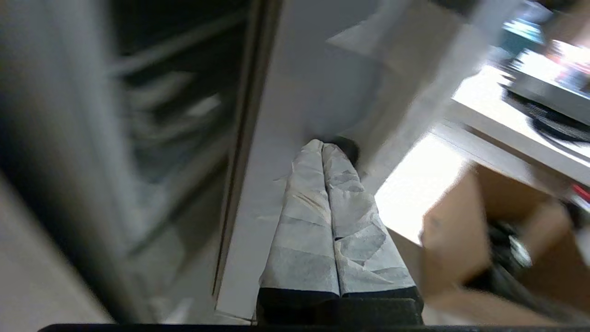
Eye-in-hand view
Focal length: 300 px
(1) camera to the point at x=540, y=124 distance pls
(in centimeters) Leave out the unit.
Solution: 62.8
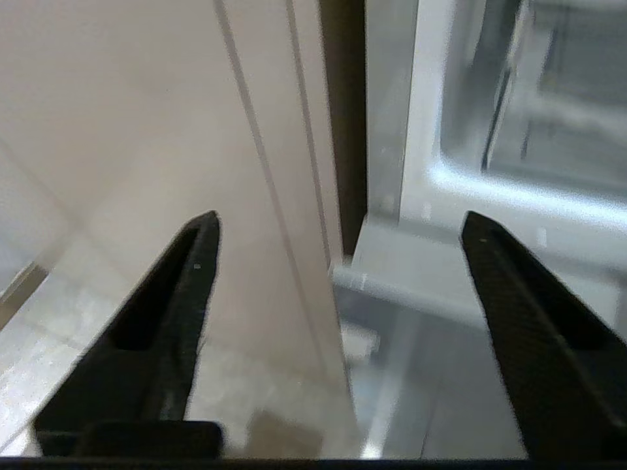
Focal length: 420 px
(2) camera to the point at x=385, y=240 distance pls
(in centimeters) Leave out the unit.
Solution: 32.4
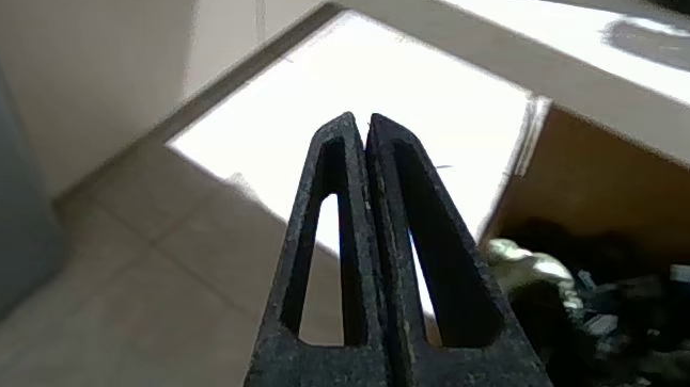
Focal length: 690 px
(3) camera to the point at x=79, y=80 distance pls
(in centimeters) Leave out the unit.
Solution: 109.8
